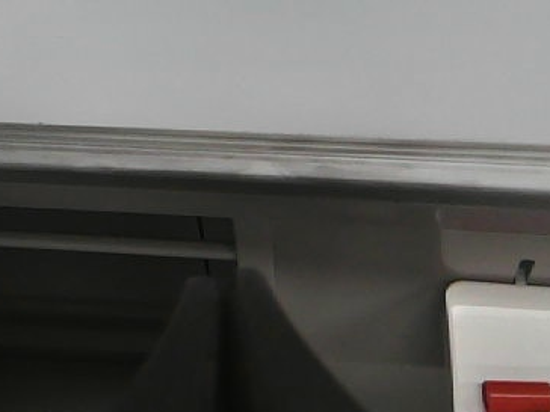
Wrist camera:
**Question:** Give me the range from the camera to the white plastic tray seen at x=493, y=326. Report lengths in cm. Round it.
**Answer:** About 40 centimetres.

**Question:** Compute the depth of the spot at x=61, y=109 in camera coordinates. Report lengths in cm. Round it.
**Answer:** About 30 centimetres.

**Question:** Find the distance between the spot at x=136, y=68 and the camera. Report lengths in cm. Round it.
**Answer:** About 29 centimetres.

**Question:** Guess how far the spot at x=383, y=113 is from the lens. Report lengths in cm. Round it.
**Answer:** About 29 centimetres.

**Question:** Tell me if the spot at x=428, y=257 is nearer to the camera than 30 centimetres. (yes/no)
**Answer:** No.

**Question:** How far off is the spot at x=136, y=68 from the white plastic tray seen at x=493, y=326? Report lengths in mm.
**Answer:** About 233 millimetres.

